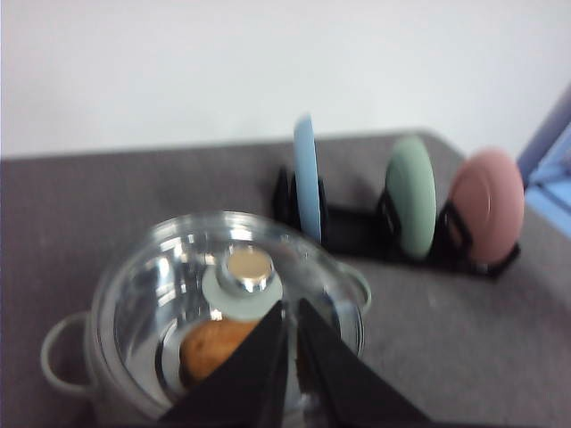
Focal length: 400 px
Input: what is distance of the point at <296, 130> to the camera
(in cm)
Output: approx. 55.9 cm
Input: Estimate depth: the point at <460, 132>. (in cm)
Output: approx. 129.0 cm
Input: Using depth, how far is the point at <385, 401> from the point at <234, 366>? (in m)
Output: approx. 0.033 m
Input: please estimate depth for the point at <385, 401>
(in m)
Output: approx. 0.077 m
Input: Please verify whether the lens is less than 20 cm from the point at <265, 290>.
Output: no
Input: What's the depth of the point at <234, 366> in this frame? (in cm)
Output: approx. 8.8 cm
